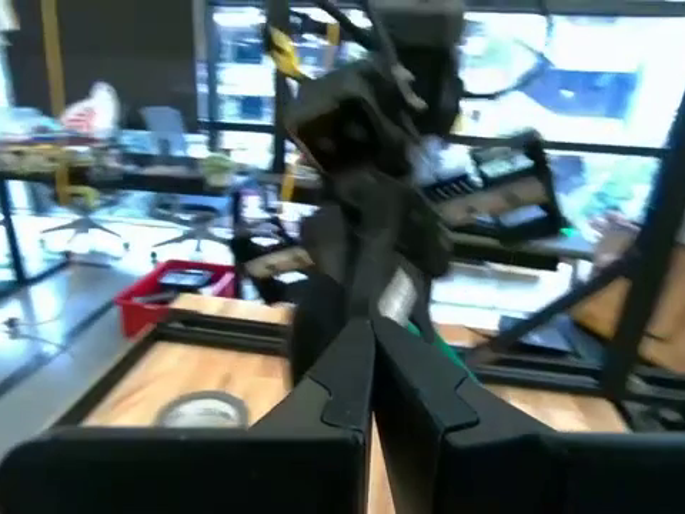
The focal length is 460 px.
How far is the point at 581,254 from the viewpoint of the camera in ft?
3.274

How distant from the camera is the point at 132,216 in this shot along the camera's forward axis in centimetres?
355.3

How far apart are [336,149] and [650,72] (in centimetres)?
373.0

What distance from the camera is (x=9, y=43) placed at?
3508 millimetres

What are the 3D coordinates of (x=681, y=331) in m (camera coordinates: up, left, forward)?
(-0.207, -0.930, 1.300)

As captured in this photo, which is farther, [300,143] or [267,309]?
[267,309]

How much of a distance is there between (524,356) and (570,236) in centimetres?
38.3

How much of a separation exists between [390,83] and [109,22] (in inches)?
153.51

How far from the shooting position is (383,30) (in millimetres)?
269

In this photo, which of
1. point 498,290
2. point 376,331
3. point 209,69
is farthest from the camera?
point 209,69

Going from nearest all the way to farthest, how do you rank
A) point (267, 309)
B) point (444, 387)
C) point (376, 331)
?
point (444, 387) → point (376, 331) → point (267, 309)

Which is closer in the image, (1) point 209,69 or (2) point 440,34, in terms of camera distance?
(2) point 440,34

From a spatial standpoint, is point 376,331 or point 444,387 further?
point 376,331

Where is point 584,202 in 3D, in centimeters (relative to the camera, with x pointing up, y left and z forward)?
(39.7, -175.1, 342.3)

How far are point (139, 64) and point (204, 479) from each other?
398.4 cm

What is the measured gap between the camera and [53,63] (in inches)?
137.06

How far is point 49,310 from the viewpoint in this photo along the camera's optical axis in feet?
8.750

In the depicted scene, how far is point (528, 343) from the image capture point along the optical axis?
803mm

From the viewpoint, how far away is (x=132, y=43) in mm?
3370

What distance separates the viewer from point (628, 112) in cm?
325.1

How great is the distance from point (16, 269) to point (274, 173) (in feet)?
8.611

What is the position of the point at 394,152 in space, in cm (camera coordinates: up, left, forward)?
(5.7, -2.8, 25.3)

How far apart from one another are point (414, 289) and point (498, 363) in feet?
1.946
